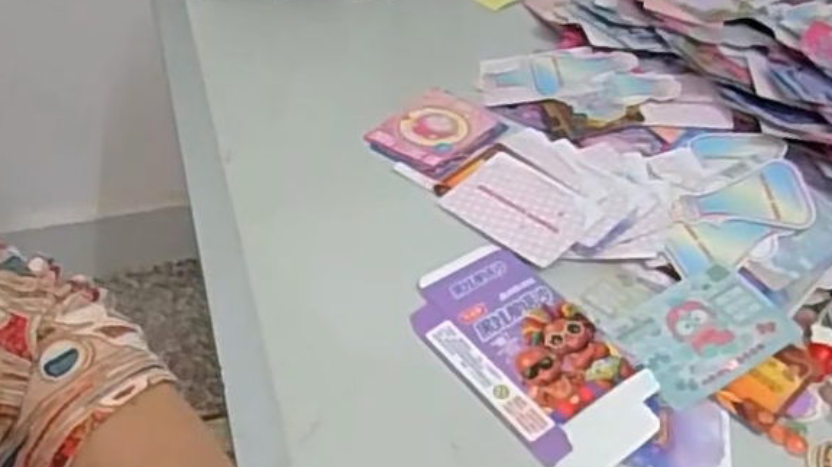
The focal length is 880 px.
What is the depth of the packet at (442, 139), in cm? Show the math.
Edges: (395, 169), (482, 106)
Real span ≈ 7.6 cm
Apparent span = sqrt((482 - 395)^2 + (169 - 106)^2) = 107 px
Distance from the camera = focal length * real span / apparent span = 880 * 7.6 / 107 = 62.5 cm
